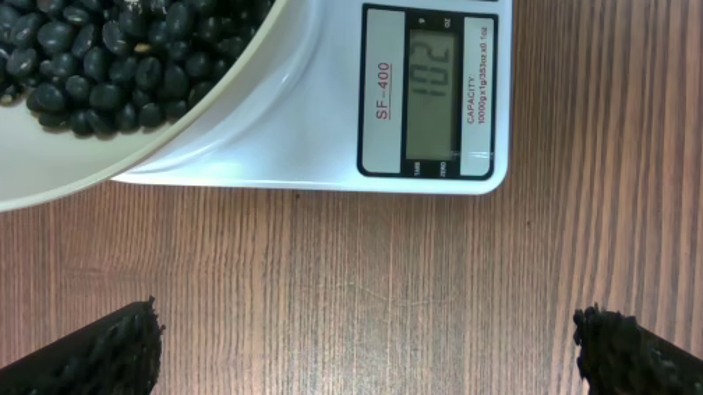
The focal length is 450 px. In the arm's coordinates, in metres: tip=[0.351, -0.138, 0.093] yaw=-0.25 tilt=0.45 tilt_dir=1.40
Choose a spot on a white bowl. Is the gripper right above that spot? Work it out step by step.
White bowl: at (9, 166)
Going straight down, the gripper lands at: (387, 246)
Error right in the image ≈ -0.107 m
Error up in the image ≈ 0.032 m
Image right, in the arm's axes = (cos(yaw), sin(yaw)) = (cos(-0.25), sin(-0.25)) = (0.969, -0.247)
Image up, in the arm's axes = (-sin(yaw), cos(yaw)) = (0.247, 0.969)
Move = error right × image right + error up × image up = -0.107 × (0.969, -0.247) + 0.032 × (0.247, 0.969) = (-0.096, 0.057) m
Target = tip + move = (0.351, -0.138) + (-0.096, 0.057) = (0.255, -0.081) m
Length of the move = √((-0.096)² + 0.057²) = 0.112 m
Lined up (within 0.02 m)? 0.112 ≥ 0.02, so no
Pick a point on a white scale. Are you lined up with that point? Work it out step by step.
White scale: at (374, 115)
Going straight down, the gripper lands at: (387, 246)
Error right in the image ≈ -0.005 m
Error up in the image ≈ 0.055 m
Image right, in the arm's axes = (cos(yaw), sin(yaw)) = (cos(-0.25), sin(-0.25)) = (0.969, -0.247)
Image up, in the arm's axes = (-sin(yaw), cos(yaw)) = (0.247, 0.969)
Move = error right × image right + error up × image up = -0.005 × (0.969, -0.247) + 0.055 × (0.247, 0.969) = (0.009, 0.055) m
Target = tip + move = (0.351, -0.138) + (0.009, 0.055) = (0.360, -0.083) m
Length of the move = √(0.009² + 0.055²) = 0.056 m
Lined up (within 0.02 m)? 0.056 ≥ 0.02, so no
